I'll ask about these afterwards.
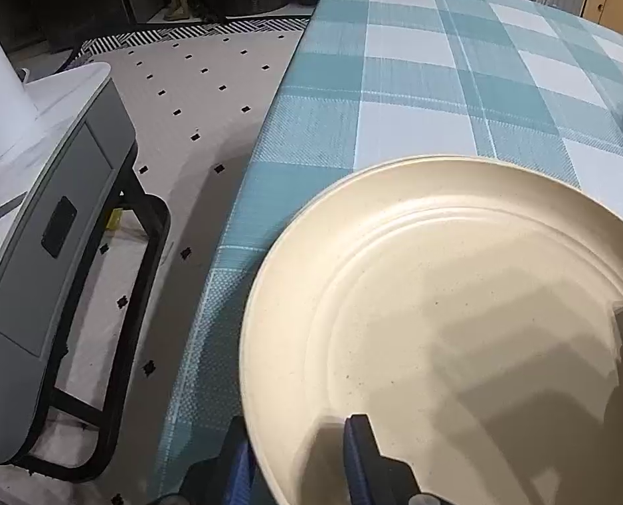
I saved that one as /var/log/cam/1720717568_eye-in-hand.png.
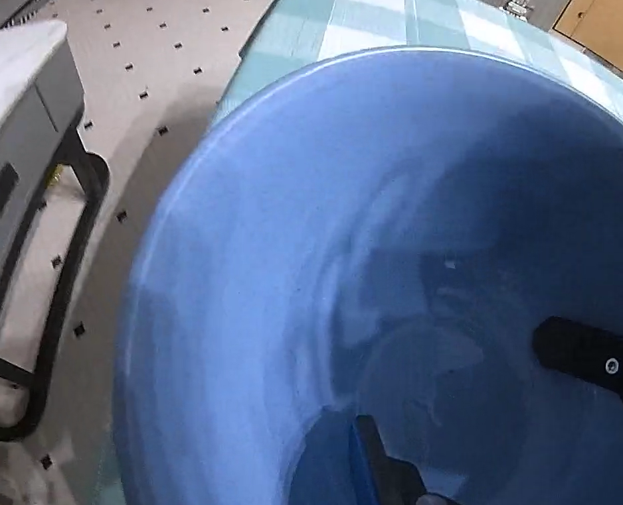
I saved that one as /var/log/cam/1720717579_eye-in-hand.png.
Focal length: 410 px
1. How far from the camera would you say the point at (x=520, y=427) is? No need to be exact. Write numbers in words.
fourteen centimetres
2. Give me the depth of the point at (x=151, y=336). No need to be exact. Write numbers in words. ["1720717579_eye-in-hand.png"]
six centimetres
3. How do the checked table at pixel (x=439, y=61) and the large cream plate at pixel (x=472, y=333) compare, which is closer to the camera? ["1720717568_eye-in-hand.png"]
the large cream plate
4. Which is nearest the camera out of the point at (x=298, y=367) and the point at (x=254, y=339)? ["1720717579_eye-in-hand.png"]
the point at (x=254, y=339)
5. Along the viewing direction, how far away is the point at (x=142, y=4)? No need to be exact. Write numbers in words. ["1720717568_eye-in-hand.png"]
one hundred forty-two centimetres
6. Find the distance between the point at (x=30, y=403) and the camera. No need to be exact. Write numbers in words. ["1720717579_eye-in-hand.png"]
fifty-one centimetres
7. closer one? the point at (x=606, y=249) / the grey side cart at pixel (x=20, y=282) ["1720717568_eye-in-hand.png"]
the point at (x=606, y=249)
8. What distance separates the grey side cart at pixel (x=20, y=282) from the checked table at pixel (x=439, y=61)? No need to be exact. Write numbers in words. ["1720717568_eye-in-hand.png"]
forty-seven centimetres
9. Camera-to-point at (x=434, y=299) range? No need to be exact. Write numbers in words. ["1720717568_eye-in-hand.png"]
sixteen centimetres
